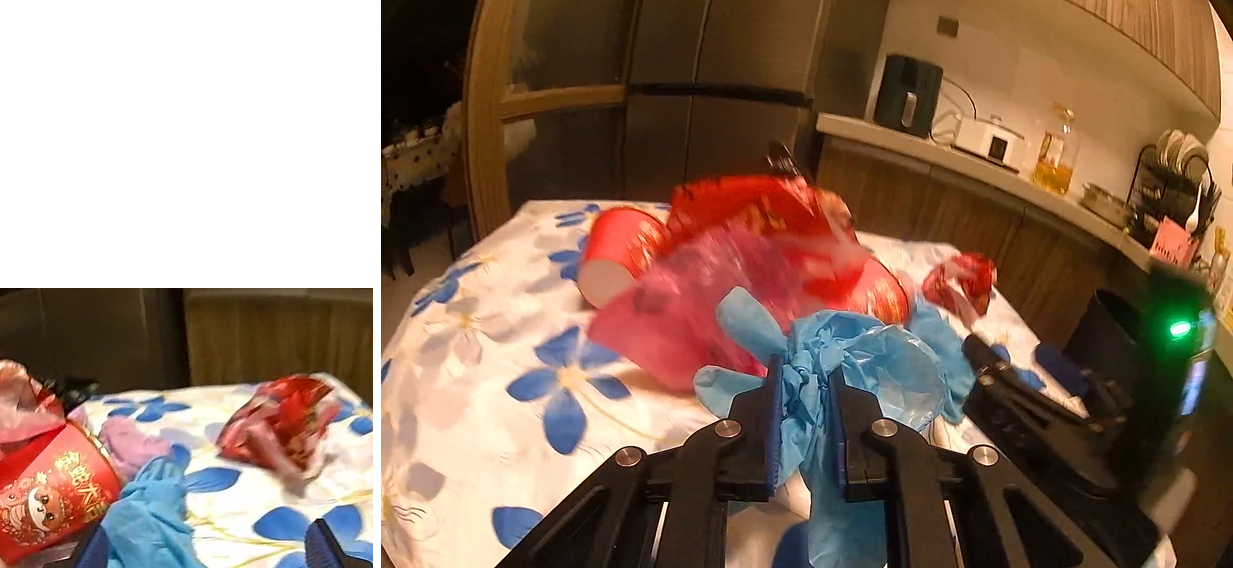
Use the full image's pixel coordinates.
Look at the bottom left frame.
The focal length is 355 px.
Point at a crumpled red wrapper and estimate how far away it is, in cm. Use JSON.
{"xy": [281, 424], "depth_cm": 24.3}
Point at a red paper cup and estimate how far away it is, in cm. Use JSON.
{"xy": [49, 500], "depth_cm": 17.4}
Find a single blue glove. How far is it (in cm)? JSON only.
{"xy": [165, 552], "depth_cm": 14.9}
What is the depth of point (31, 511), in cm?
16.8
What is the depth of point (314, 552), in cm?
10.8
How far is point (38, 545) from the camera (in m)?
0.175
